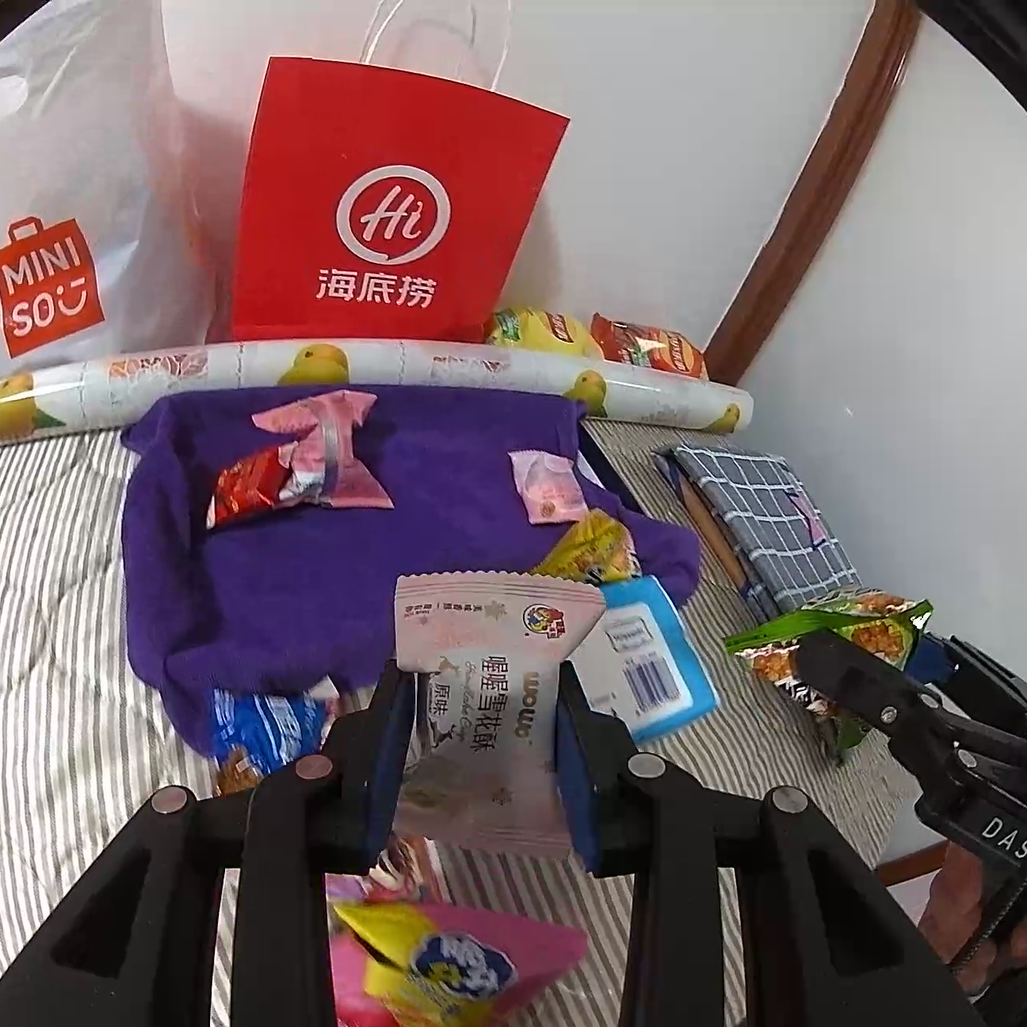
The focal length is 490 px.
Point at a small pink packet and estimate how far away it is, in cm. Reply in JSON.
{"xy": [546, 488], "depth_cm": 35.5}
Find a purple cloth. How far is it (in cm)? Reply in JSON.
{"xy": [328, 547], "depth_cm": 28.5}
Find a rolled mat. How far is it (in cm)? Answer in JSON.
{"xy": [344, 373], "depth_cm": 33.1}
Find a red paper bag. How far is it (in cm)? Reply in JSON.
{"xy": [391, 207], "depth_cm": 28.6}
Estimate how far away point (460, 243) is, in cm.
33.0
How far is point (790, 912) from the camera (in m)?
0.040
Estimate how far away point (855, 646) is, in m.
0.110
